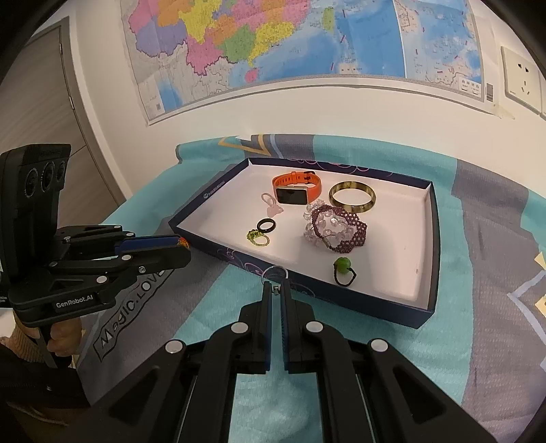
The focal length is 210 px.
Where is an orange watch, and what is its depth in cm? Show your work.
Pixel: (287, 194)
Opposite edges: (273, 188), (321, 187)
Apparent size = √((321 - 273)² + (188 - 187)²) = 48 px
True size ≈ 6.2 cm
Depth = focal length × true size / apparent size = 210 × 6.2 / 48 = 27.1 cm
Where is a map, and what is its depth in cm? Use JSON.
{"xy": [217, 60], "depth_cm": 31.8}
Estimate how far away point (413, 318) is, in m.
0.121
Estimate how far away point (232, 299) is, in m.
0.189
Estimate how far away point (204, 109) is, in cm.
43.5
